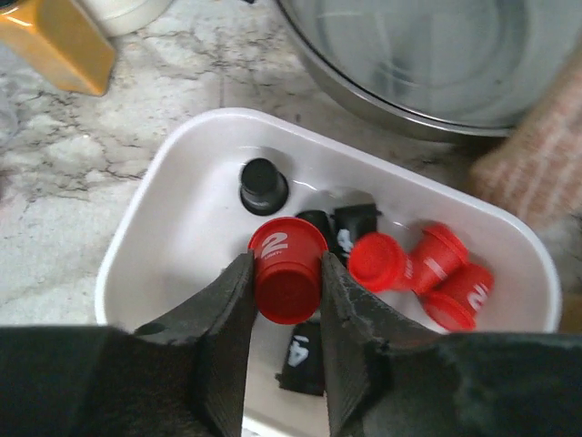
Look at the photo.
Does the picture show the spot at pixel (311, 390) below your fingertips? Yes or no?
yes

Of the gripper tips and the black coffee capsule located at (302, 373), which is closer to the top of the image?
the gripper tips

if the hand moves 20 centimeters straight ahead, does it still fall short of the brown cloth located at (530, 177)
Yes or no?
no

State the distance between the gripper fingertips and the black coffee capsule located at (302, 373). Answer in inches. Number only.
4.2

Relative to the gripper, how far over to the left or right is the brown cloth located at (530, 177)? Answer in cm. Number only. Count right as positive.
+16.1

